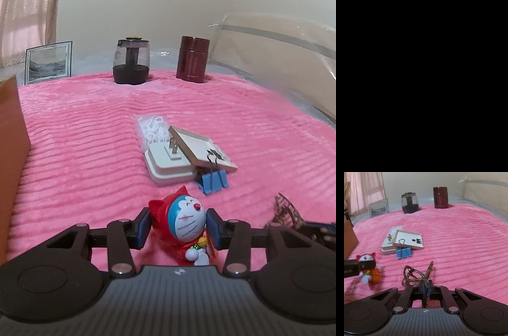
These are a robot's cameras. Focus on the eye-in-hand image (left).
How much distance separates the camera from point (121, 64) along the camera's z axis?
1.864 feet

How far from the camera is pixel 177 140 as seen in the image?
0.893 feet

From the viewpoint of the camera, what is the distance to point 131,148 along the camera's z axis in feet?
0.94

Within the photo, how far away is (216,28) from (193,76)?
103.6cm

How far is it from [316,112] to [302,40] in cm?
44.9

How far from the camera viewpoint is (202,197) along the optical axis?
0.24m

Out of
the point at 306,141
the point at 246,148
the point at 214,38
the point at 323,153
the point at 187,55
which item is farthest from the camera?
the point at 214,38

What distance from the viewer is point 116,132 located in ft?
1.06

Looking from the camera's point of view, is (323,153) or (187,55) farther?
(187,55)

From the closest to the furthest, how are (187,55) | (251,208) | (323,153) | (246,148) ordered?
(251,208), (246,148), (323,153), (187,55)

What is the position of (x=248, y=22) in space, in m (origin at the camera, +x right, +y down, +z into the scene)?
(0.553, -1.046, 1.029)

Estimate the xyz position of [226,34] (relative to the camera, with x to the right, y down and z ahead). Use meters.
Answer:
(0.445, -1.040, 1.224)

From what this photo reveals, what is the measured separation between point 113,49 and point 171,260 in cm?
136.7

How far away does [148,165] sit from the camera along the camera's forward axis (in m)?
0.25

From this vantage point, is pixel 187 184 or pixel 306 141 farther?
pixel 306 141

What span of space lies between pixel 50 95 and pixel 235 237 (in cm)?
57.4

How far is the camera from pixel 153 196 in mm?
225

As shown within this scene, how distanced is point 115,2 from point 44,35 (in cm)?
96.8

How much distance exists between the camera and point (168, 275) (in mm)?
60

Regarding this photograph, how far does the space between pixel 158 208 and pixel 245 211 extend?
13.1 centimetres

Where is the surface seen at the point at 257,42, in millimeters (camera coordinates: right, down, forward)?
(574, -833, 1004)

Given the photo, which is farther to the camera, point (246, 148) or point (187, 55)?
point (187, 55)

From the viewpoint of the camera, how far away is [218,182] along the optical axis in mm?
250
